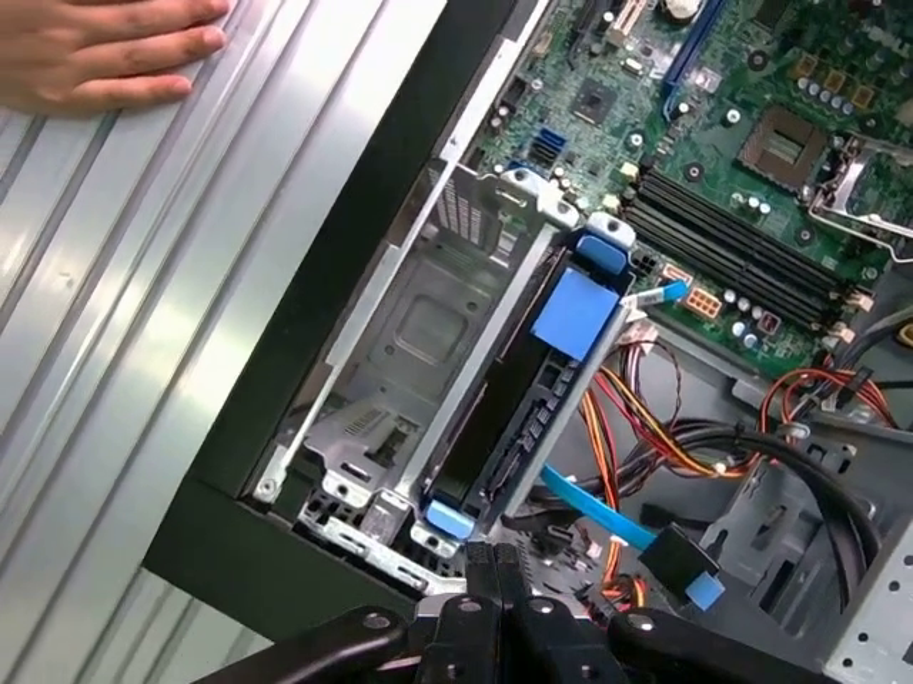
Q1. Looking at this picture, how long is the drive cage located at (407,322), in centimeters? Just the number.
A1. 13.9

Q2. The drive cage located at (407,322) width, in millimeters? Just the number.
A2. 85

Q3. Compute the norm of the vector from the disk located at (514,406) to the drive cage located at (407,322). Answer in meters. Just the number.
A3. 0.163

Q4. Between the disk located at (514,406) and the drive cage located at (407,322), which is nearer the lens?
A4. disk

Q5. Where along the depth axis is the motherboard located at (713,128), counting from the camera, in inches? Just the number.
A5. 12.9

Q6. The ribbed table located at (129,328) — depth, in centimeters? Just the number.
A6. 35.7

